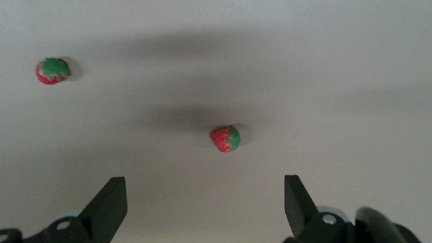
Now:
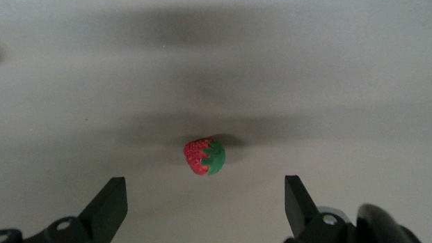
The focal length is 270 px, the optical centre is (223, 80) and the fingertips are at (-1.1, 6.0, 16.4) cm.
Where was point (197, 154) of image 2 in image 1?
[221, 136]
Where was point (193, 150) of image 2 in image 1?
[218, 134]
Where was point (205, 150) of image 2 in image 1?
[227, 133]
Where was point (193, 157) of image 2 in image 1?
[219, 138]
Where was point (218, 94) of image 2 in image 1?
[228, 92]
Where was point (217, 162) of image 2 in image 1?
[236, 141]
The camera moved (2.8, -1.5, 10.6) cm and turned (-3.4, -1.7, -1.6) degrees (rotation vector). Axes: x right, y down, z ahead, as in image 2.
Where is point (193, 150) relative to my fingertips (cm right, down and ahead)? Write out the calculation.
Same point in image 1: (218, 134)
Lens distortion: small
With the camera's turn undone = (218, 134) rotated by (3.4, 1.7, 1.6) degrees = (225, 117)
Disparity in y = 117 - 150 = -33 px
Pixels from centre = 117 - 80 = 37 px
Depth = (focal length * move down - pixels from centre * move ahead) / disparity = (270 * (-1.5) - 37 * 10.6) / (-33) = (-405 - 392.2) / (-33) = -797.2 / (-33) = 24.2 cm
Right of the camera = (x - centre x) * depth / focal length = (193 - 223) * 24.2 / 270 = -2.7 cm
Down from the camera = (y - centre y) * depth / focal length = (150 - 80) * 24.2 / 270 = 6.3 cm
Offset = (right, down, depth) - fingertips = (-2.7, 6.3, 24.2) - (-1.1, 6.0, 16.4) = (-1.6, 0.3, 7.8) cm
Would the fingertips close on that exact spot? no
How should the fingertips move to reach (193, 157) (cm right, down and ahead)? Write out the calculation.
Same point in image 1: (219, 138)
Lens distortion: small
With the camera's turn undone = (219, 138) rotated by (3.4, 1.7, 1.6) degrees = (226, 121)
Disparity in y = 121 - 157 = -36 px
Pixels from centre = 121 - 80 = 41 px
Depth = (focal length * move down - pixels from centre * move ahead) / disparity = (270 * (-1.5) - 41 * 10.6) / (-36) = (-405 - 434.6) / (-36) = -839.6 / (-36) = 23.3 cm
Right of the camera = (x - centre x) * depth / focal length = (193 - 223) * 23.3 / 270 = -2.6 cm
Down from the camera = (y - centre y) * depth / focal length = (157 - 80) * 23.3 / 270 = 6.6 cm
Offset = (right, down, depth) - fingertips = (-2.6, 6.6, 23.3) - (-1.1, 6.0, 16.4) = (-1.5, 0.6, 6.9) cm
Would the fingertips close on that exact spot? no
